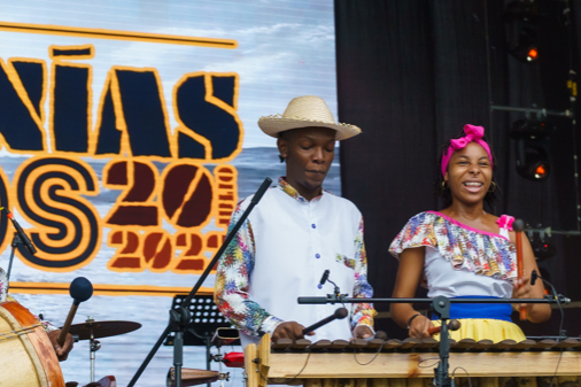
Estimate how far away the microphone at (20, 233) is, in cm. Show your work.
Edge pixels: (7, 214), (35, 254)
True size across the view ≈ 18.9 cm
Size in pixels = √((35 - 7)² + (254 - 214)²) = 49 px
Focal length ≈ 1160 px
Depth = focal length × true size / size in pixels = 1160 × 18.9 / 49 = 447.4 cm
